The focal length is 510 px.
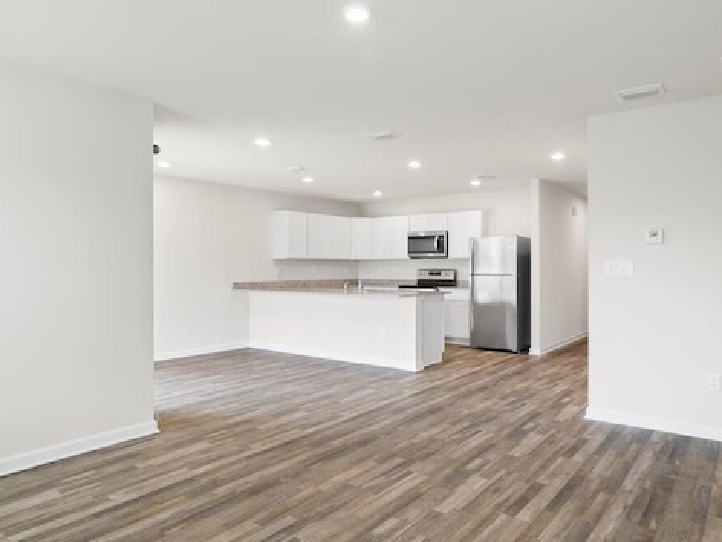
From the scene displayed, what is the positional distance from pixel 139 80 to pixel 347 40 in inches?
59.9

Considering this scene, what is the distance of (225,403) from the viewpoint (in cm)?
469

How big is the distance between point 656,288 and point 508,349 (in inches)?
140

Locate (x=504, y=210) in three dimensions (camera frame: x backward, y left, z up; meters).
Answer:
(-7.89, -2.28, 0.96)

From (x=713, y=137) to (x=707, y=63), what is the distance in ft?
2.44

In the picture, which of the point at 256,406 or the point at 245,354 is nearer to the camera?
the point at 256,406

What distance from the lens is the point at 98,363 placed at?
11.9 feet

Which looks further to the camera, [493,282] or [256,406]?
[493,282]

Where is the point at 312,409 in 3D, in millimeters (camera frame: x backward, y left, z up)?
(-4415, 398, -1180)

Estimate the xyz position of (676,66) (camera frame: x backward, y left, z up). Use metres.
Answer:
(-2.91, -1.91, 1.24)

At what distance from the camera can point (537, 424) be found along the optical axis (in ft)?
12.5

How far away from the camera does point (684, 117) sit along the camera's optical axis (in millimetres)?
3496

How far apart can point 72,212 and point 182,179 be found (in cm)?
377

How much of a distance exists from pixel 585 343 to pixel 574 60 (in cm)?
573

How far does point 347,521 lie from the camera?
247 cm

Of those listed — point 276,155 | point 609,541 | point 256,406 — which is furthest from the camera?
point 276,155

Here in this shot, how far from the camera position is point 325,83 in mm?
3425

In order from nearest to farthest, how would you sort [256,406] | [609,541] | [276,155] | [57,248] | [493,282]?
[609,541] → [57,248] → [256,406] → [276,155] → [493,282]

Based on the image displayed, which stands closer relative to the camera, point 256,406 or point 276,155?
point 256,406

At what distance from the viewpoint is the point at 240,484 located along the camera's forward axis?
295 cm

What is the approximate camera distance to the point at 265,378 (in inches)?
223

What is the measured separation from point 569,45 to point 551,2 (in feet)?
1.68

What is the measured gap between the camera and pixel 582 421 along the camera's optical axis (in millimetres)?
3844
